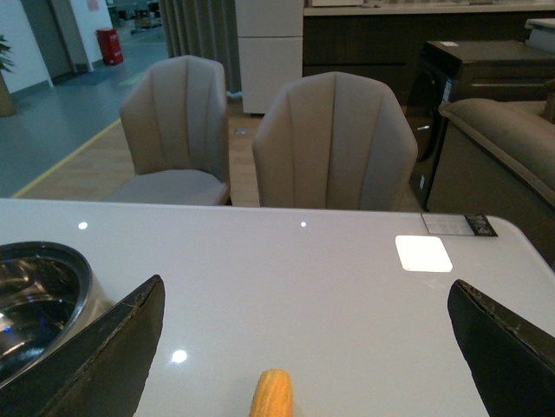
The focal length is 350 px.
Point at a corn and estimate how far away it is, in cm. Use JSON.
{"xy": [273, 396], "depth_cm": 36.4}
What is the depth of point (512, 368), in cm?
7.6
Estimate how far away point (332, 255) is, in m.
0.66
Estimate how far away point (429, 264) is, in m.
0.64
